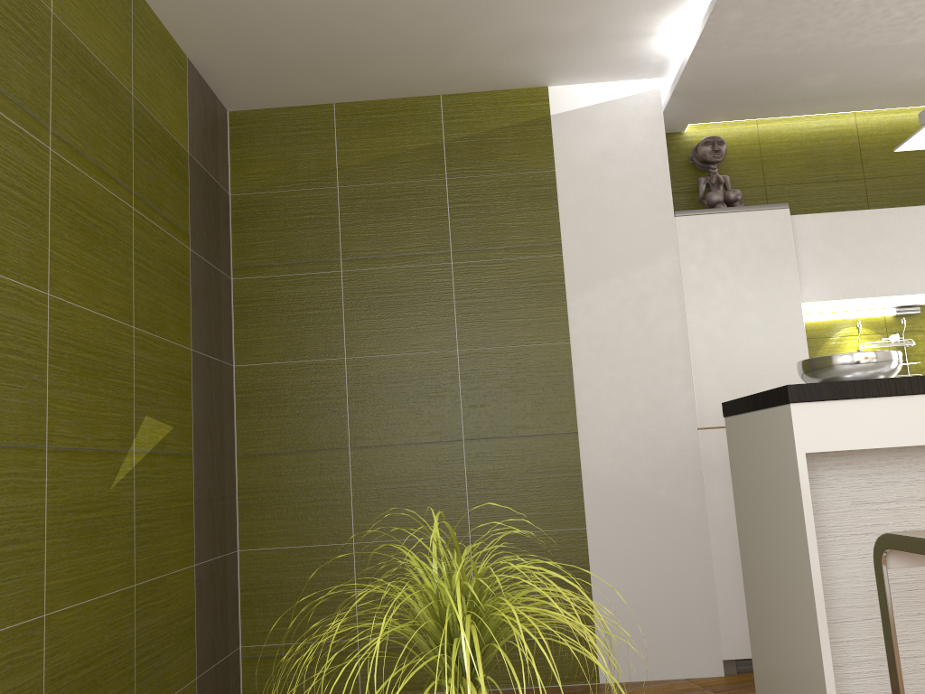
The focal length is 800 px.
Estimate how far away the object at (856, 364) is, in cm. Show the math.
Edges: (797, 370), (902, 361)
Physical size: about 34.7 cm
Apparent size = sqrt((902 - 797)^2 + (370 - 361)^2) = 105 px
Depth = focal length * physical size / apparent size = 800 * 34.7 / 105 = 264.4 cm
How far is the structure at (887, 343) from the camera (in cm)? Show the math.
Edges: (901, 318), (919, 365)
Physical size: about 25.4 cm
Apparent size = sqrt((919 - 901)^2 + (365 - 318)^2) = 50 px
Depth = focal length * physical size / apparent size = 800 * 25.4 / 50 = 406.4 cm
